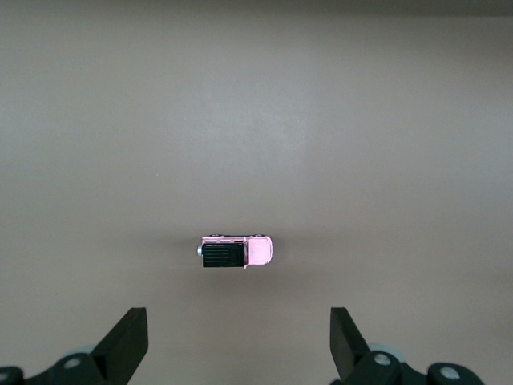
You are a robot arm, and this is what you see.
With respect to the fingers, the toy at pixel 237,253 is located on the left.
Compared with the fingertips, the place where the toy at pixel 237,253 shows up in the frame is higher.
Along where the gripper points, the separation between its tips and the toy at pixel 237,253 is 0.36 meters.
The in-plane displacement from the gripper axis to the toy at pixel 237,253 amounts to 0.03 meters to the left and 0.07 meters down.
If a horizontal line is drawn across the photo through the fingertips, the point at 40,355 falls below it.
